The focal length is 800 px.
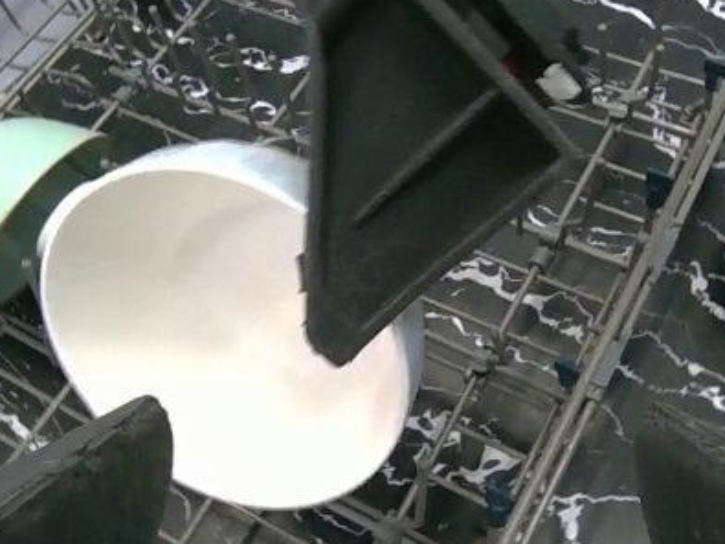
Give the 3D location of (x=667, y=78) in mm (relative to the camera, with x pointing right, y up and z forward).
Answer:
(212, 134, 545)

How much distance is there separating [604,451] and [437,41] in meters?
0.297

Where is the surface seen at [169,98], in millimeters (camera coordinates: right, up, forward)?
(-140, 126, 601)

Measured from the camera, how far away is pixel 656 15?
0.577m

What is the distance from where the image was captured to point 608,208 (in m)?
0.452

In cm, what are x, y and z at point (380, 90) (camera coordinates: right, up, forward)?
(0.5, 4.1, 18.4)

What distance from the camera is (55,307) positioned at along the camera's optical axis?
247 mm

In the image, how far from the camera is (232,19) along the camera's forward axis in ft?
2.088

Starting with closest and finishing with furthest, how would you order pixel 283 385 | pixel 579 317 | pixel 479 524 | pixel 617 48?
1. pixel 283 385
2. pixel 479 524
3. pixel 579 317
4. pixel 617 48

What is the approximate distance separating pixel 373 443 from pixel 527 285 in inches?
9.38

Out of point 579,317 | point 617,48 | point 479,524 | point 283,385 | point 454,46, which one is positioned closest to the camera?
point 454,46

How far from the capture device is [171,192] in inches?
9.08

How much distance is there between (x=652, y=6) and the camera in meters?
0.585

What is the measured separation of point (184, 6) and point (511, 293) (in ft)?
1.202

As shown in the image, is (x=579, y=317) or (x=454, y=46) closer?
(x=454, y=46)

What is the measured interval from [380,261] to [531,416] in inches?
10.37

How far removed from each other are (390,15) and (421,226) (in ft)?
0.158

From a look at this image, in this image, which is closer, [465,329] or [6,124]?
[6,124]

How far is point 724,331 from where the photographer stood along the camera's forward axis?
1.440 feet

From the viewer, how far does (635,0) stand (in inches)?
23.21

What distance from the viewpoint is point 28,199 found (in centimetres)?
39.3

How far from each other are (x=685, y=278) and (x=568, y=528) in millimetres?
168

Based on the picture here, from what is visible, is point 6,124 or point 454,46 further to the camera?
point 6,124
